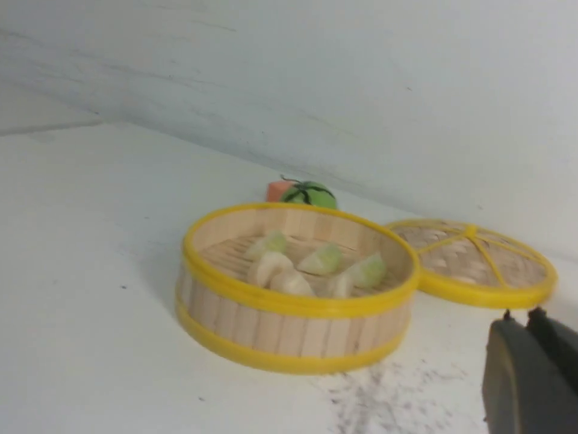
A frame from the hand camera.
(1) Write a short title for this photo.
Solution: Open bamboo steamer on a pale table
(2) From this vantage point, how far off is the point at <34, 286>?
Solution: Roughly 49.5 centimetres.
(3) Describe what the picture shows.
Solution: A round bamboo steamer with yellow rims holds pale green and white dumpling-like pieces on a pale surface, with its lid and some red and green objects behind it and a dark gripper at the right edge.
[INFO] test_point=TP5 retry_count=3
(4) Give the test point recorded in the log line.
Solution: The test point recorded is TP5.
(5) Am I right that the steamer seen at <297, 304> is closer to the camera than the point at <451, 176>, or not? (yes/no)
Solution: Yes.
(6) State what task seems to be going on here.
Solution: A gripper seems to be working around a toy-like steamer of dumplings, perhaps to move food or put the lid on.
